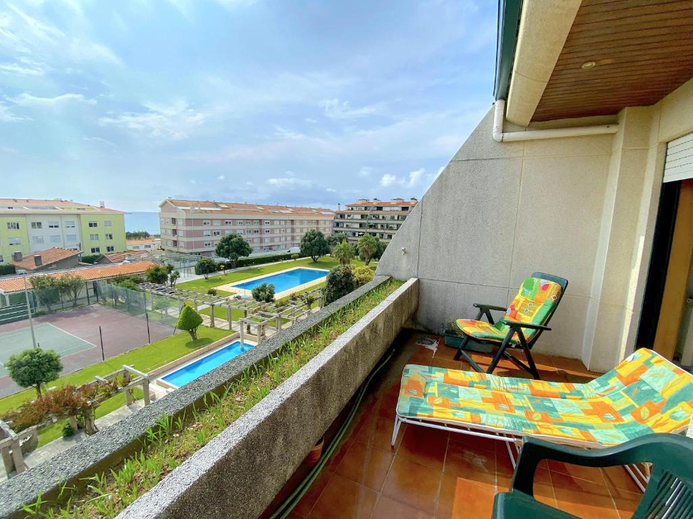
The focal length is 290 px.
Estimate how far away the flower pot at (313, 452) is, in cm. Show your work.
Opposite edges: (323, 438), (308, 465)
Actual size ≈ 20.7 cm
Apparent size = √((323 - 308)² + (465 - 438)²) = 31 px
Distance from the camera = focal length × actual size / apparent size = 290 × 20.7 / 31 = 193.6 cm
